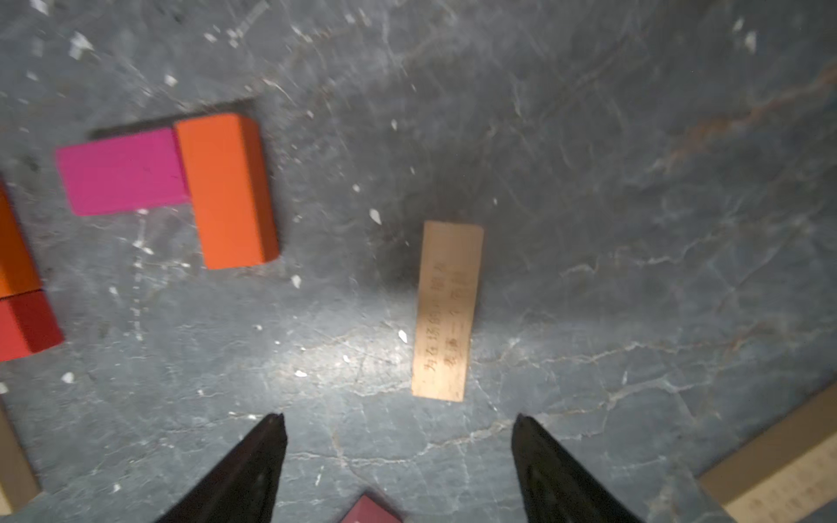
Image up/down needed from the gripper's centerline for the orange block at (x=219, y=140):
up
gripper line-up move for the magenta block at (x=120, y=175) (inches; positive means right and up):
[-5.1, 2.4]
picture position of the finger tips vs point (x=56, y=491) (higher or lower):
higher
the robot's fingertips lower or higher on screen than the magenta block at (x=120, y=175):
lower
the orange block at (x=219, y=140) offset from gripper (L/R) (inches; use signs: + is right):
-3.1
